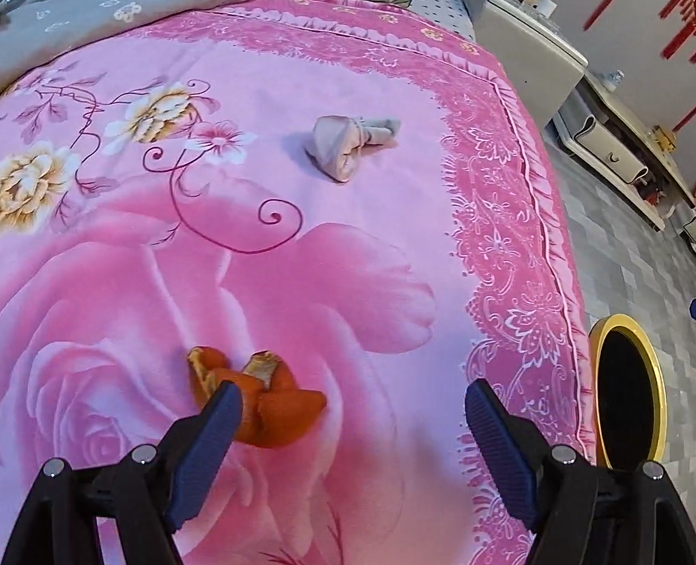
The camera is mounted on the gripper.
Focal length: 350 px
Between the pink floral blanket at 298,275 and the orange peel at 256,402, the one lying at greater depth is the pink floral blanket.
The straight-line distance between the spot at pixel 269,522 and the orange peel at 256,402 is 2.7 inches.
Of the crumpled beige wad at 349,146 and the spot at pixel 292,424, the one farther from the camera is the crumpled beige wad at 349,146.
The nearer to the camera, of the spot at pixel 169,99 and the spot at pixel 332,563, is the spot at pixel 332,563.
